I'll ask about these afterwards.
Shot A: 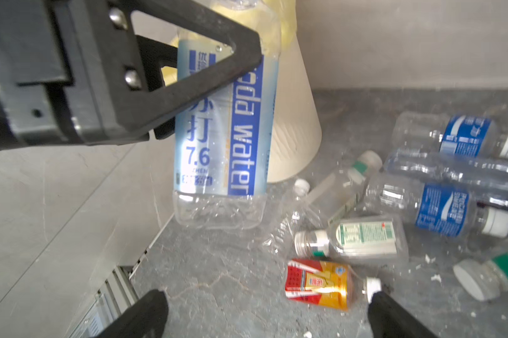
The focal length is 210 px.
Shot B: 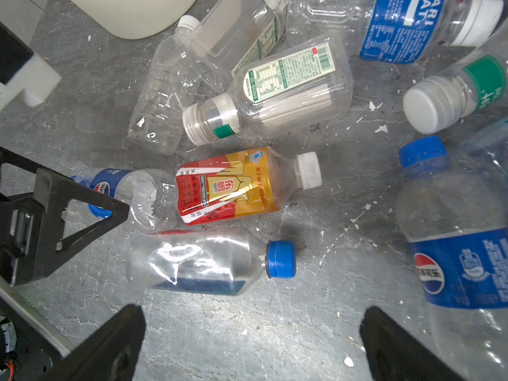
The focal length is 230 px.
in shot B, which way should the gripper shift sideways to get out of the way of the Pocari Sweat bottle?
left
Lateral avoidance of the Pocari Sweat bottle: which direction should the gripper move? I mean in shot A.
left
